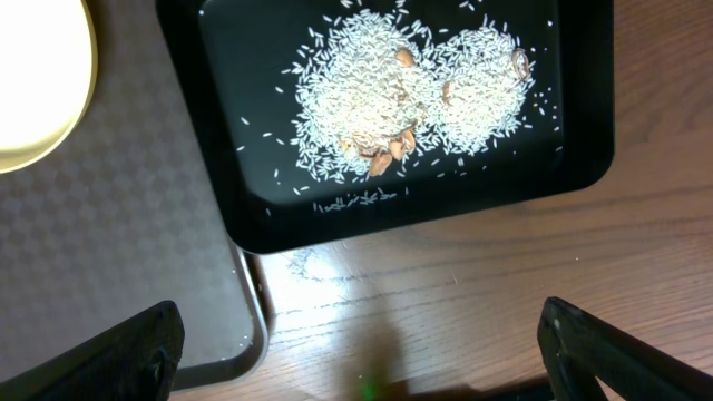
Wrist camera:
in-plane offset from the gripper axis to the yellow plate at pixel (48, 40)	Left 20.7 cm and up 6.8 cm
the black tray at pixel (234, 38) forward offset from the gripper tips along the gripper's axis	20.2 cm
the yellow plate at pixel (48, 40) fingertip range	29.0 cm
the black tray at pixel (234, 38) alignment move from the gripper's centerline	Left 8.4 cm and up 6.9 cm
